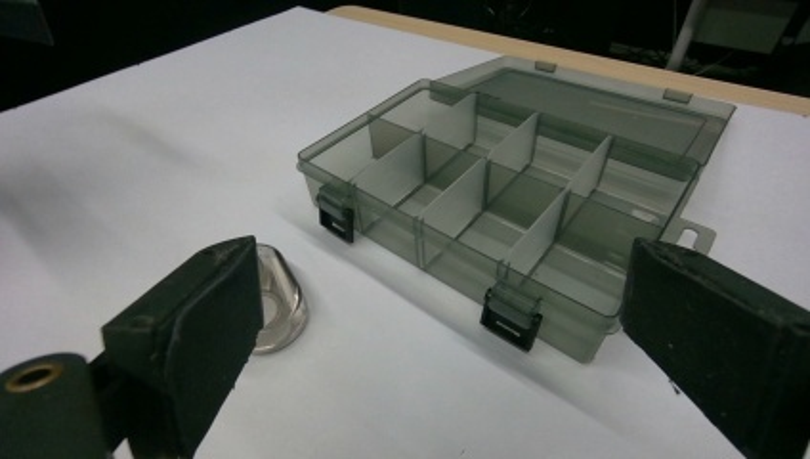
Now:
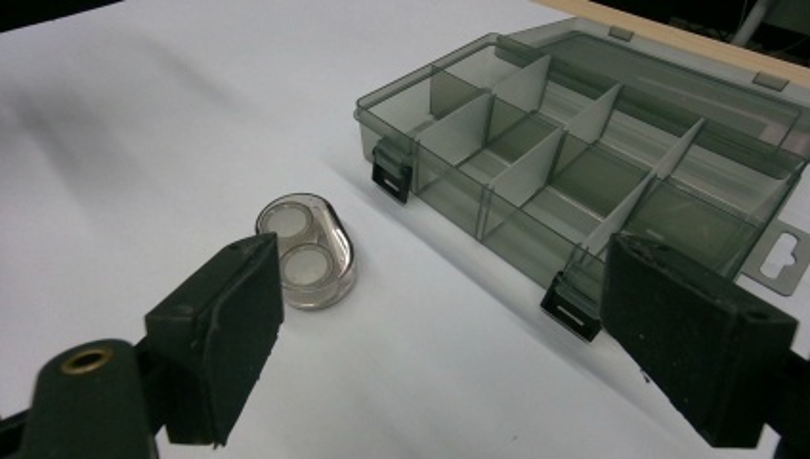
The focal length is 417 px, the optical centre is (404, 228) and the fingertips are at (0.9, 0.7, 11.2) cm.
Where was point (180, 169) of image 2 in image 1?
[144, 230]
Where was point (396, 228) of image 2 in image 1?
[345, 267]
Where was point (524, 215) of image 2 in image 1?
[450, 239]
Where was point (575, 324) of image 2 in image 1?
[514, 336]
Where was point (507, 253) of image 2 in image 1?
[449, 278]
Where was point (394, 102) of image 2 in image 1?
[335, 151]
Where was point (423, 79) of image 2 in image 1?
[361, 127]
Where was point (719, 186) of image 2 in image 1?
[640, 193]
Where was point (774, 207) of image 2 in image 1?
[674, 207]
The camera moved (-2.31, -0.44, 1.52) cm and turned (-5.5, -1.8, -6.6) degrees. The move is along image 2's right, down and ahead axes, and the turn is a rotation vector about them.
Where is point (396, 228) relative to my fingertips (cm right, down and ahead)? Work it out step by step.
Match in image 1: (345, 267)
Lens distortion: small
With the camera's turn undone = (345, 267) rotated by (5.5, 1.8, 6.6) degrees = (357, 221)
Shift in x = 357 - 396 = -39 px
Pixels from centre = 357 - 404 = -47 px
Depth = (focal length × move right - pixels from centre × move ahead) / shift = (417 × (-2.31) - (-47) × 1.52) / (-39) = (-963.27 - (-71.44)) / (-39) = -891.83 / (-39) = 22.9 cm
Right of the camera = (x - centre x) × depth / focal length = (396 - 404) × 22.9 / 417 = -0.4 cm
Down from the camera = (y - centre y) × depth / focal length = (228 - 228) × 22.9 / 417 = 0.0 cm
Offset = (right, down, depth) - fingertips = (-0.4, 0.0, 22.9) - (0.9, 0.7, 11.2) = (-1.3, -0.7, 11.7) cm
Between the fingers? no
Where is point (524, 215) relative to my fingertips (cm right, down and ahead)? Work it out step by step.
Match in image 1: (450, 239)
Lens distortion: small
With the camera's turn undone = (450, 239) rotated by (5.5, 1.8, 6.6) degrees = (464, 205)
Shift in x = 464 - 524 = -60 px
Pixels from centre = 464 - 404 = 60 px
Depth = (focal length × move right - pixels from centre × move ahead) / shift = (417 × (-2.31) - 60 × 1.52) / (-60) = (-963.27 - 91.2) / (-60) = -1054.47 / (-60) = 17.6 cm
Right of the camera = (x - centre x) × depth / focal length = (524 - 404) × 17.6 / 417 = 5.1 cm
Down from the camera = (y - centre y) × depth / focal length = (215 - 228) × 17.6 / 417 = -0.5 cm
Offset = (right, down, depth) - fingertips = (5.1, -0.5, 17.6) - (0.9, 0.7, 11.2) = (4.2, -1.2, 6.4) cm
Between the fingers? no
